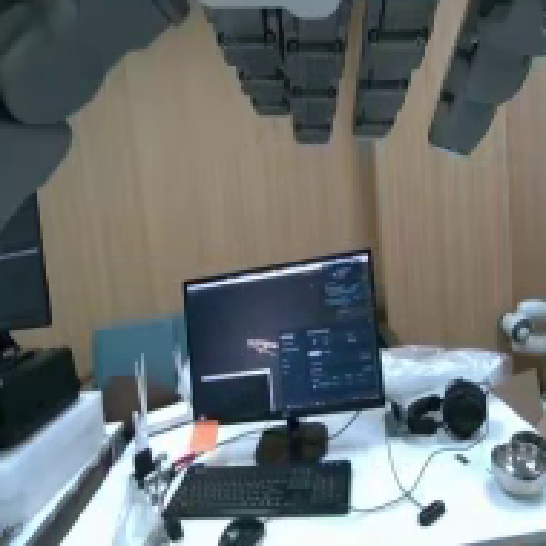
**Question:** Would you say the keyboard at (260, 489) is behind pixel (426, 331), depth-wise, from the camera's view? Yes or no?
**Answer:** No.

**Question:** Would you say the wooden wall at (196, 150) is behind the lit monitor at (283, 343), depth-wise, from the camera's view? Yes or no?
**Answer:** Yes.

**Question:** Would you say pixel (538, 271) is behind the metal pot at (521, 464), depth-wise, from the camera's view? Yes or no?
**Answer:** Yes.

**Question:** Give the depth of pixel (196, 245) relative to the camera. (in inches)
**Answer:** It's roughly 110 inches from the lens.

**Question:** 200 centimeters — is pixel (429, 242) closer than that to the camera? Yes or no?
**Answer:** No.

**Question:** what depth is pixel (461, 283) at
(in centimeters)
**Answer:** The depth is 247 centimeters.

